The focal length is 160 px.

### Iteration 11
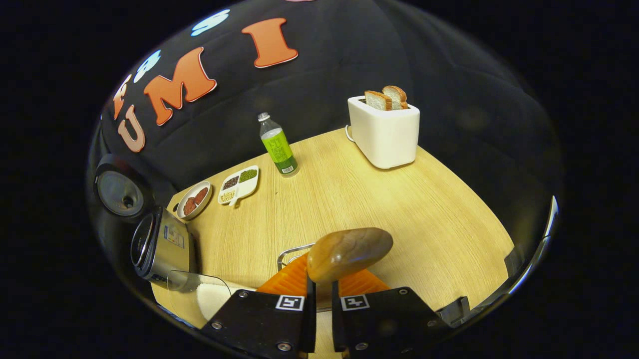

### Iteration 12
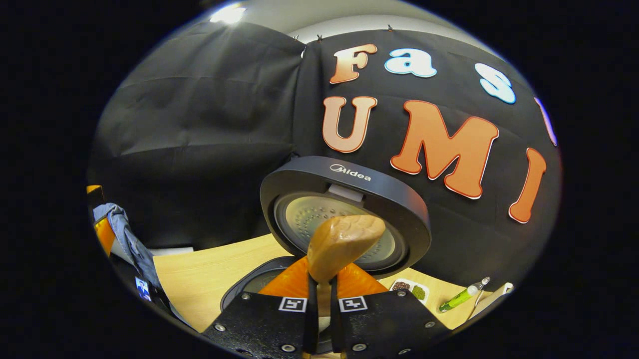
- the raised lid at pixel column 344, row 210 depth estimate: 15 cm
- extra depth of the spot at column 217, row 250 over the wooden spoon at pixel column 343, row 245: 34 cm
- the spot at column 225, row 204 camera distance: 82 cm
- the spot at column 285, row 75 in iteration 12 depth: 75 cm
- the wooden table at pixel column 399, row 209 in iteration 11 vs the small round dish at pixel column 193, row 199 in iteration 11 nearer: the wooden table
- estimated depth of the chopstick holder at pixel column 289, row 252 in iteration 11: 26 cm
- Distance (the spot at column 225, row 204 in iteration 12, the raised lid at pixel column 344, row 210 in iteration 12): 90 cm
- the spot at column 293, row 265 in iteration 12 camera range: 11 cm
